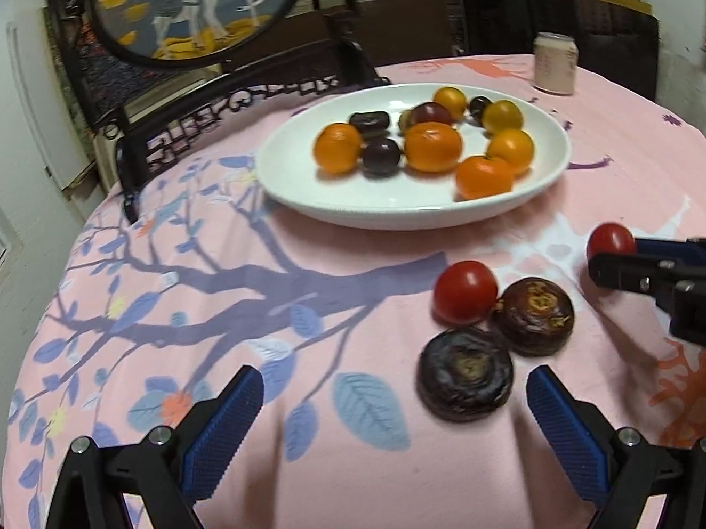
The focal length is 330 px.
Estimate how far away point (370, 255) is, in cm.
19.8
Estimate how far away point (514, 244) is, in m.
0.19
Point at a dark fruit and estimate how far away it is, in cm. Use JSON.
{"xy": [466, 372], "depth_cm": 12.5}
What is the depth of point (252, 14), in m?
0.30
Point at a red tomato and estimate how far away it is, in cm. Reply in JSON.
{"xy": [466, 288], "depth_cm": 14.7}
